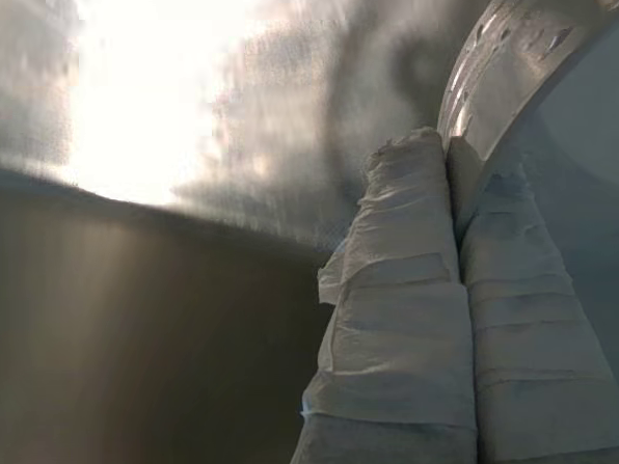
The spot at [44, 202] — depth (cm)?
30.2 cm
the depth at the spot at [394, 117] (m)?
0.272 m
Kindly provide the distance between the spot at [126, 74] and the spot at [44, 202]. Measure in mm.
76 mm
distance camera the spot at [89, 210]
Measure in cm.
30.4 cm
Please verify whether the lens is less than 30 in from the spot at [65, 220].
Yes
